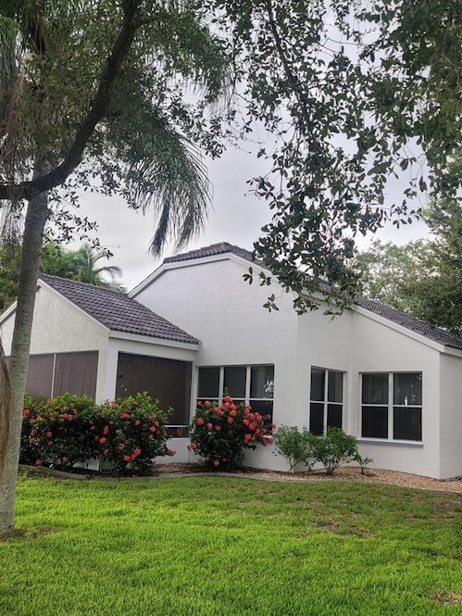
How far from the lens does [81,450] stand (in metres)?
11.0

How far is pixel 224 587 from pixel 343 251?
136 inches

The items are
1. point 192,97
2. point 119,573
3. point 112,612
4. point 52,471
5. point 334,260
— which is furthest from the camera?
point 52,471

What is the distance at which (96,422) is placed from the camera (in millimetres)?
11013

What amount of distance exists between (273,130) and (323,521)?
5.32m

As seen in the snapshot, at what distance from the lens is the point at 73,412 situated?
11.1 meters

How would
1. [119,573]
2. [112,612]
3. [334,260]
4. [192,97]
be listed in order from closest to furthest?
[112,612]
[119,573]
[334,260]
[192,97]

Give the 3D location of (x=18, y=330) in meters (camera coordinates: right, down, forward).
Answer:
(-2.62, 0.29, 6.44)

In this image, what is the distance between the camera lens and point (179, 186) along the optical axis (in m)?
7.61

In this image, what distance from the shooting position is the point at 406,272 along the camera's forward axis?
30663 mm

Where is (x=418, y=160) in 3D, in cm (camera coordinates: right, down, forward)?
(172, -135, 470)

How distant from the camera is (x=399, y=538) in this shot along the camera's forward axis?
245 inches

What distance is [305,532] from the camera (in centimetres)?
639

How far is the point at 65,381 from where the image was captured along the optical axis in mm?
13357

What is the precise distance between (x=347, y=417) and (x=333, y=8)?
10624 millimetres

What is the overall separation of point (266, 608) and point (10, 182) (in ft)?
14.6

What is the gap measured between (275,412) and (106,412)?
13.8ft

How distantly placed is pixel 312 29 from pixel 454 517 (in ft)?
23.5

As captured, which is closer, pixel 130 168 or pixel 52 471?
pixel 130 168

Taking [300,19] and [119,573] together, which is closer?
[119,573]

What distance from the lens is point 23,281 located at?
6513mm

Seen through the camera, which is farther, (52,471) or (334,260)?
(52,471)

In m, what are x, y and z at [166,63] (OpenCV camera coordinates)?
(-0.80, -3.03, 6.59)
